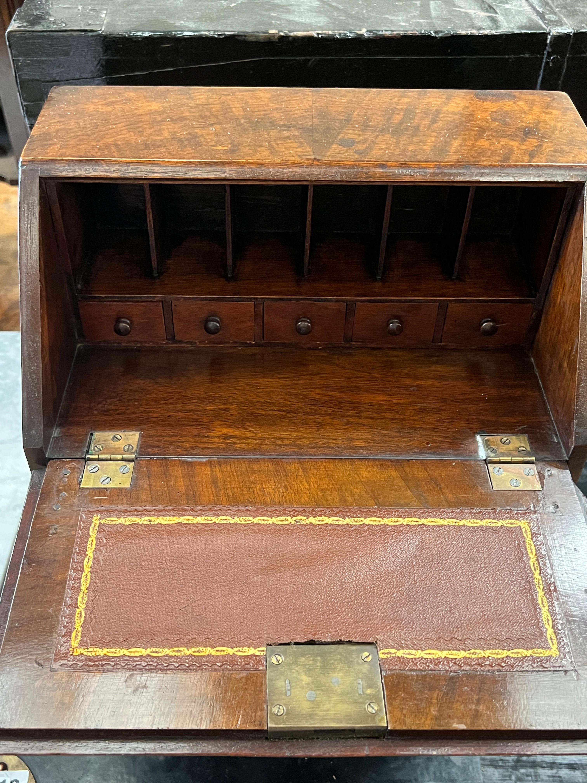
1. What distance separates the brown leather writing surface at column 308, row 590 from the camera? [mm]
560 mm.
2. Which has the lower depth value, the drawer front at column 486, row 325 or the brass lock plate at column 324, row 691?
The brass lock plate.
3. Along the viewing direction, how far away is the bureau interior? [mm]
653 mm.
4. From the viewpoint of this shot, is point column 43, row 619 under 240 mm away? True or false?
False.
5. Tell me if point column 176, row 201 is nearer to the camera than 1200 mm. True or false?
True.
